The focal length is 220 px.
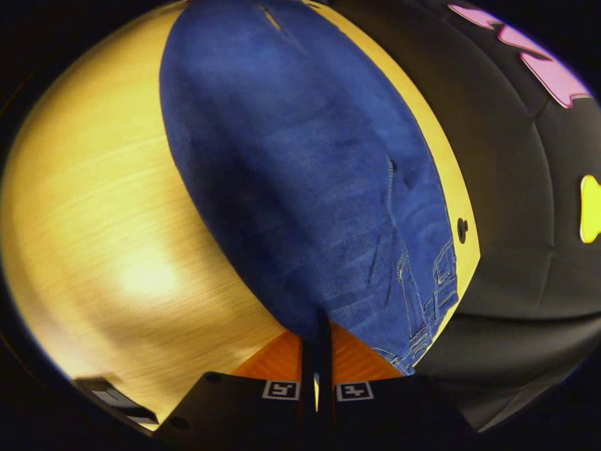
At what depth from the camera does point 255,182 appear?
0.117 meters

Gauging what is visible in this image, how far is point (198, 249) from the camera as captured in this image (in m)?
0.103

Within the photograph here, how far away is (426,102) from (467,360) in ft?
2.477

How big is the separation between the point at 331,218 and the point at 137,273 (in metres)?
0.119

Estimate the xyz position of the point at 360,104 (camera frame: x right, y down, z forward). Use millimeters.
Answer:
(59, -141, 181)

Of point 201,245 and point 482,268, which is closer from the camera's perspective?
point 201,245

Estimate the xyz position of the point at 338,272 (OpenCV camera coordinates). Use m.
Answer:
(0.023, 0.033, 0.128)

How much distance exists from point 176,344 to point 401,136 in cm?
29.8

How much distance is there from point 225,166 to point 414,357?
0.907 feet

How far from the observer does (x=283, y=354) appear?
3.36 inches

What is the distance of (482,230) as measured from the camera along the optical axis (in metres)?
0.380

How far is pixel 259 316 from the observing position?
0.114 meters

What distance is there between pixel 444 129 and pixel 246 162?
46.3 cm

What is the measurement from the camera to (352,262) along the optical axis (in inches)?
5.24

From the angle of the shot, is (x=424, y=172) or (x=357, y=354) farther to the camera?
(x=424, y=172)

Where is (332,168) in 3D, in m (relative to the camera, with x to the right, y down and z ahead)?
(0.021, -0.044, 0.139)

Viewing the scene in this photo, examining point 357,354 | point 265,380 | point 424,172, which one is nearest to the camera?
point 265,380

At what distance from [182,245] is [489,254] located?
605mm

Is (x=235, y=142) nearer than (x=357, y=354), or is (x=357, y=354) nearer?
(x=357, y=354)

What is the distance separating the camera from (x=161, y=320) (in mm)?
86

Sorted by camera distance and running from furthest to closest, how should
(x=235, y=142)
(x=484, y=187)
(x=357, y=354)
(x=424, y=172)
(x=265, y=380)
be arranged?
(x=484, y=187) → (x=424, y=172) → (x=235, y=142) → (x=357, y=354) → (x=265, y=380)

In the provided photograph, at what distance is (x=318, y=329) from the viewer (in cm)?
11.6

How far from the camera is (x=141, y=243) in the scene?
89 millimetres
